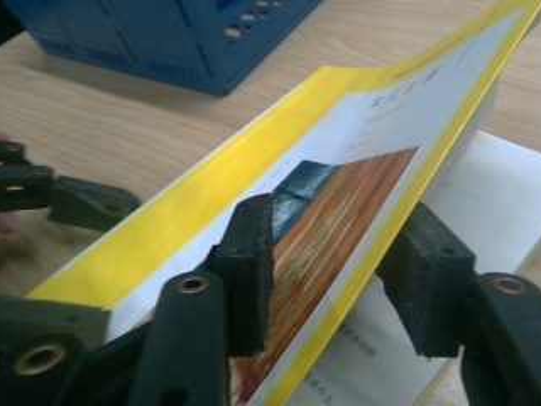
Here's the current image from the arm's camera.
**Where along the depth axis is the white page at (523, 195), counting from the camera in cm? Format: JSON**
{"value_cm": 14.5}

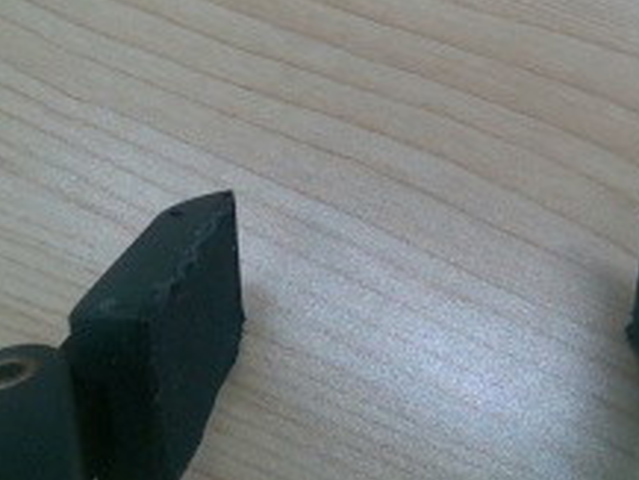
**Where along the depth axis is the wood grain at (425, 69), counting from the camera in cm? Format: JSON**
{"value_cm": 13.2}

